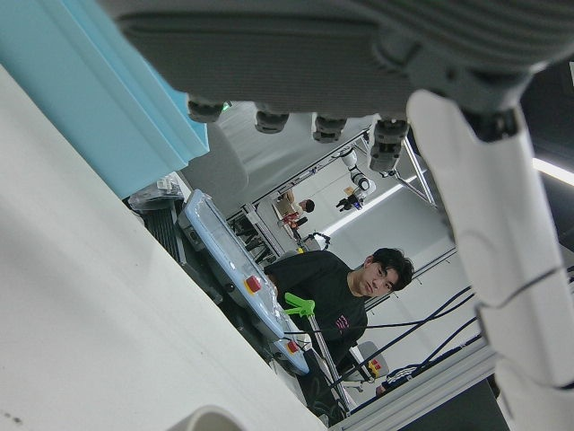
distance from camera to the spot at pixel (526, 417) (cm)? Return JSON.
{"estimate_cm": 10.2}
the depth at the spot at pixel (56, 146) (cm)? Return JSON.
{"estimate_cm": 41.9}
What's the z-distance of the spot at pixel (214, 70) from the camera (cm)? Return JSON.
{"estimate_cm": 8.8}
depth from camera for the spot at pixel (188, 152)
Use cm. Return JSON.
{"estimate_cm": 49.7}
Need depth of the spot at pixel (538, 394) from the camera. Use cm. Return JSON.
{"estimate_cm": 9.7}
